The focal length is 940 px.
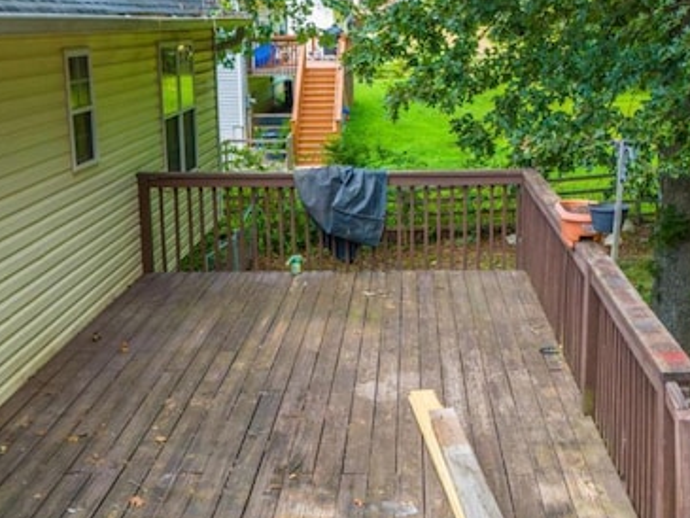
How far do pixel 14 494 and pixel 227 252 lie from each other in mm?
5917

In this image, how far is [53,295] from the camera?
6.53 metres

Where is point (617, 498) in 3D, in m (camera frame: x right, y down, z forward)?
(1.21, 1.07, 4.14)

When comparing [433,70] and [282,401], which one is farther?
[433,70]

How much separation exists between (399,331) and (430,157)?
42.8 ft

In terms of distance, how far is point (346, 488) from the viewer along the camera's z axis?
432cm

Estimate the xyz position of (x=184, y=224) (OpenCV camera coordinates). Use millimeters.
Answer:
(-1859, -402, 10852)

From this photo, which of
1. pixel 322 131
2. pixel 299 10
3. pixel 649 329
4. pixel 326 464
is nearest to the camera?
pixel 649 329

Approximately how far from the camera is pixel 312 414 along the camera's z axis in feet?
17.0

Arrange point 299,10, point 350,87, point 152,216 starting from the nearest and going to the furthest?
point 152,216
point 299,10
point 350,87

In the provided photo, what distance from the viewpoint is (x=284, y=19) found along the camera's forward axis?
1331 cm

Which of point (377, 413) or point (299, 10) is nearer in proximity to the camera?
point (377, 413)

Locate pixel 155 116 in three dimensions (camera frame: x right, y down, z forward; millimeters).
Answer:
(-1919, -1447, 9550)

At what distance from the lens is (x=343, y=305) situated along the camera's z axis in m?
7.33

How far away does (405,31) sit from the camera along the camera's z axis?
315 inches

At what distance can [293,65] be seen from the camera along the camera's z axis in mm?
23937

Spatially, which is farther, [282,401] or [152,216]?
[152,216]

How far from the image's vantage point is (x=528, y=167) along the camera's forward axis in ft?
24.2

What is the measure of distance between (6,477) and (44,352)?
6.06 feet

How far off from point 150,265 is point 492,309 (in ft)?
10.8

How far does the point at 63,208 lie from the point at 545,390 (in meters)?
3.69

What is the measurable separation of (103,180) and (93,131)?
42 centimetres

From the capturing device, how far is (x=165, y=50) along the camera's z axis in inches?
393
